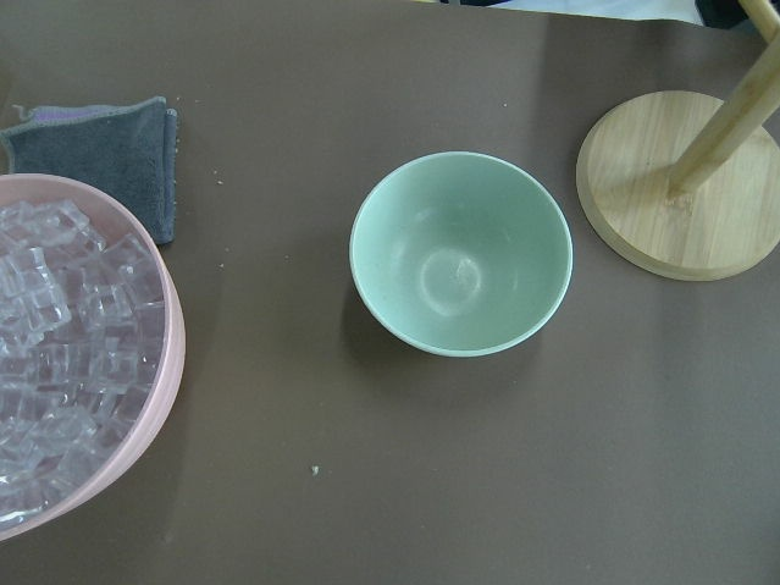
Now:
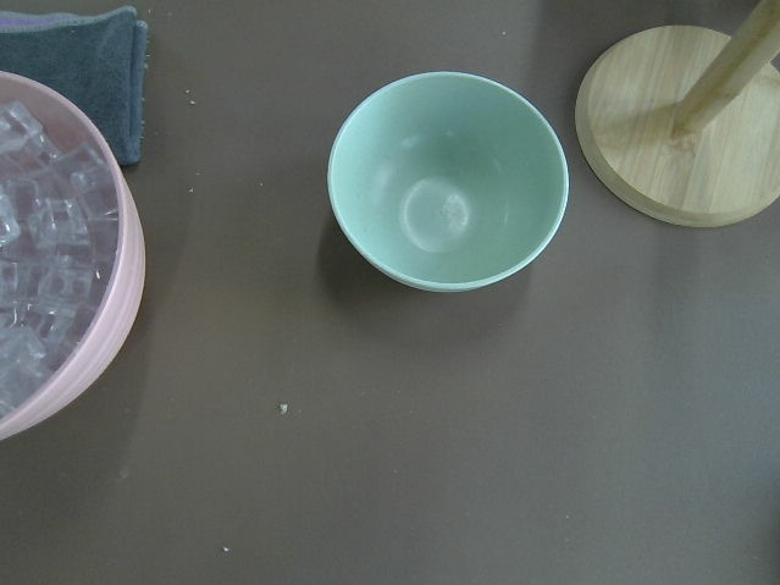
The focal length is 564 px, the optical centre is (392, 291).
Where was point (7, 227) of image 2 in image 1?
[59, 312]
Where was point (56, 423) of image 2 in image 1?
[104, 491]
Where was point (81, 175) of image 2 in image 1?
[129, 267]
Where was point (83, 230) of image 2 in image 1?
[128, 313]
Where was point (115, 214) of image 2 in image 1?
[160, 299]
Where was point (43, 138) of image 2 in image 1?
[89, 229]
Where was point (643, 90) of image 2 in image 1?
[639, 154]
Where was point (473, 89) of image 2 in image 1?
[479, 166]
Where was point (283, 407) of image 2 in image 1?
[315, 468]
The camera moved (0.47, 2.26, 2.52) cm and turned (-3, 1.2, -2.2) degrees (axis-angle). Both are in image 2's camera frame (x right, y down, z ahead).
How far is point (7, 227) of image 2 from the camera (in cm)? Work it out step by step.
Same point in image 1: (59, 312)
Lens distortion: small
With the camera's turn undone = (59, 312) rotated by (3, -1.2, 2.2) degrees = (43, 269)
Disparity in y = 269 - 227 = 42 px
Pixels from centre = 269 - 291 = -22 px
Depth = (focal length · move down - pixels from centre · move ahead) / disparity = (564 · 2.26 - (-22) · 2.52) / 42 = (1274.64 - (-55.44)) / 42 = 1330.08 / 42 = 31.7 cm
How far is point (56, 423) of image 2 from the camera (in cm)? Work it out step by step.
Same point in image 1: (104, 491)
Lens distortion: small
With the camera's turn undone = (104, 491) rotated by (3, -1.2, 2.2) degrees = (87, 449)
Disparity in x = 87 - 56 = 31 px
Pixels from centre = 87 - 392 = -305 px
Depth = (focal length · move right - pixels from centre · move ahead) / disparity = (564 · 0.47 - (-305) · 2.52) / 31 = (265.08 - (-768.6)) / 31 = 1033.68 / 31 = 33.3 cm
